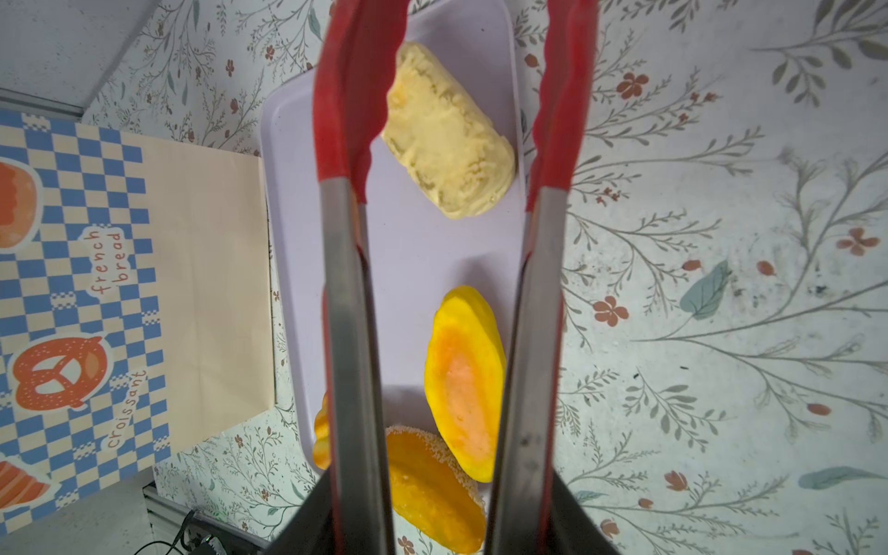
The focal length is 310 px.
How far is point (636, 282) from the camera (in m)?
0.190
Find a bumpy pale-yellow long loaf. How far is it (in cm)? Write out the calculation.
Location: (442, 137)
Edges: (401, 164), (474, 102)
Apparent size = sqrt((474 - 401)**2 + (164 - 102)**2) = 96 px
True size ~ 5.6 cm
Distance = focal length * true size / apparent size = 310 * 5.6 / 96 = 18.1 cm
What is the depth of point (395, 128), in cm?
20.1
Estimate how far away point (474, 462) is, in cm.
20.9
